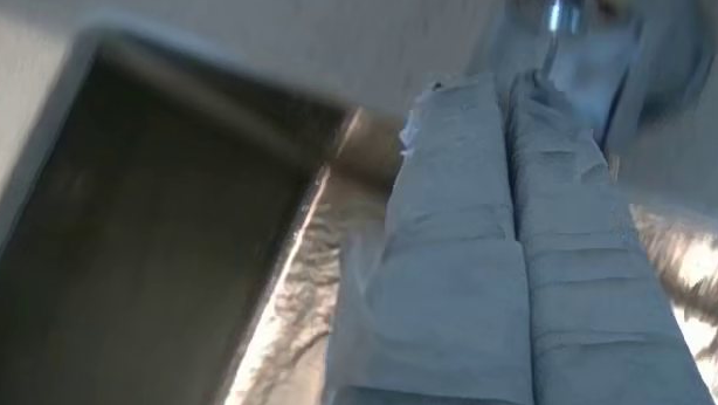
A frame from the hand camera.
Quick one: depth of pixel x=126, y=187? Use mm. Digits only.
434
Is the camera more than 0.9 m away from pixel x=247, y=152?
no
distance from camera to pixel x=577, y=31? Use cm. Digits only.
17.2
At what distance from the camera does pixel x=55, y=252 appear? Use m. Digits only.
0.412
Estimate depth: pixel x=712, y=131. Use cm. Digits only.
22.6
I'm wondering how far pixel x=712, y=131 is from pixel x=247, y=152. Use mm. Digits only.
333
